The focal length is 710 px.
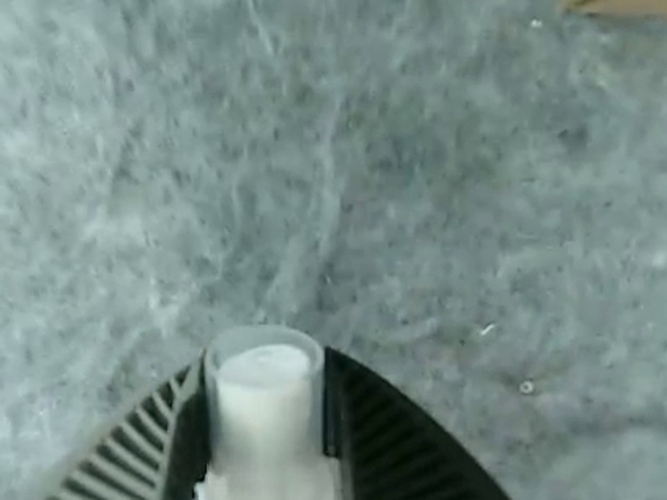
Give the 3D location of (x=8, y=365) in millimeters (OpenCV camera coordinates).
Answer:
(-68, 24, 145)

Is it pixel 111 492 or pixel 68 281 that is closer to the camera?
pixel 111 492

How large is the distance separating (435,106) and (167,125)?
53 mm

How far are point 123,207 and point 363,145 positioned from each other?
0.050 m

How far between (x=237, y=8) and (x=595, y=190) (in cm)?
8.1

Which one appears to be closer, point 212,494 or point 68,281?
point 212,494

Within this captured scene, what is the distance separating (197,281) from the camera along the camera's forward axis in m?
0.146

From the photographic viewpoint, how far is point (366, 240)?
0.483 ft

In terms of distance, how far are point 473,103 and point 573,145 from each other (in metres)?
0.022

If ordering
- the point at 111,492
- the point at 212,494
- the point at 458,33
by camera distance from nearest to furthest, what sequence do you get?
1. the point at 111,492
2. the point at 212,494
3. the point at 458,33

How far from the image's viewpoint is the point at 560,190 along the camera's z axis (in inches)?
5.86

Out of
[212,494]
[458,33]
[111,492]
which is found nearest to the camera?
[111,492]

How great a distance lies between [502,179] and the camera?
14.8 centimetres

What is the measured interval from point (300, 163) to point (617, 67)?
0.216ft

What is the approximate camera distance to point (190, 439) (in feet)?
0.365

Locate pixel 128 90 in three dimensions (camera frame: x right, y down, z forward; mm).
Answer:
(-40, -31, 141)

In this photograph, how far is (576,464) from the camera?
15.7cm

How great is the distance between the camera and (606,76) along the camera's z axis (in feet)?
0.482

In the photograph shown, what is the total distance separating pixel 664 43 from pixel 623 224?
0.119 ft

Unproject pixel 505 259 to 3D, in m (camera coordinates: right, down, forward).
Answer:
(0.036, 0.002, 0.150)

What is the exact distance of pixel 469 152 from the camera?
0.147 m

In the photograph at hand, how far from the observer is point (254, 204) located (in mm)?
145
